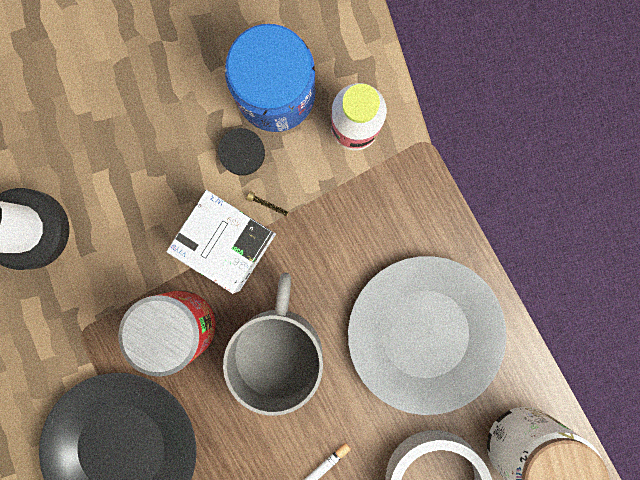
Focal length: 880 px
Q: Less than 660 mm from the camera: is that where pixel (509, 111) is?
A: No
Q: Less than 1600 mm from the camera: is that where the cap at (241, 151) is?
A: Yes
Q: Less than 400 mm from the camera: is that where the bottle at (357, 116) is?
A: No
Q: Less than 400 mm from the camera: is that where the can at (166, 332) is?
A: No
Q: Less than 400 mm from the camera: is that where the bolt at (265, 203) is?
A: No
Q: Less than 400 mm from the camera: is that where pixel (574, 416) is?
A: No
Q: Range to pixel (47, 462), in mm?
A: 822 mm
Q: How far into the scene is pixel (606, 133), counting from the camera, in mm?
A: 1649 mm
